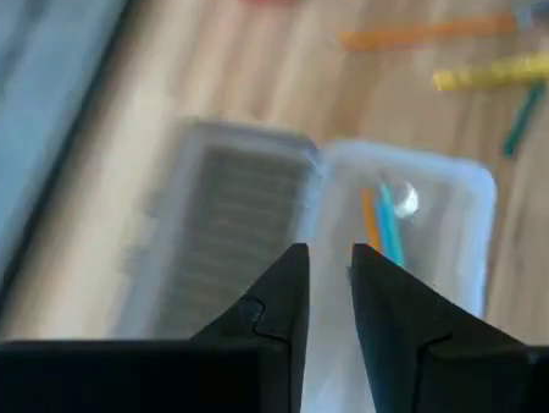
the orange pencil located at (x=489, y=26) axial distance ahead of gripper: 29 cm
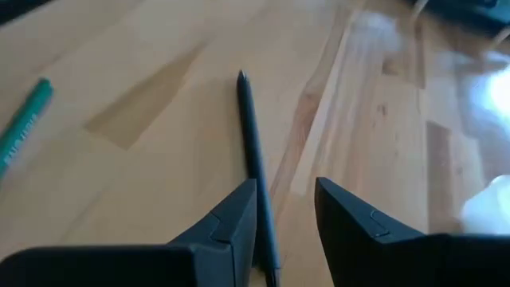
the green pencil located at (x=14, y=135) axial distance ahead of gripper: 3 cm
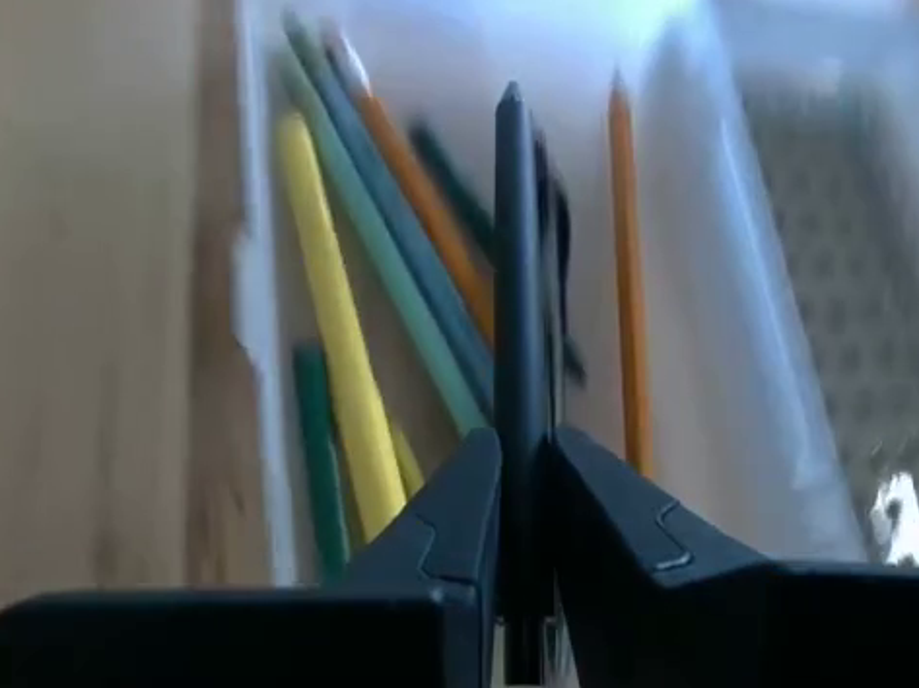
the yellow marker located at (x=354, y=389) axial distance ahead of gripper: 5 cm
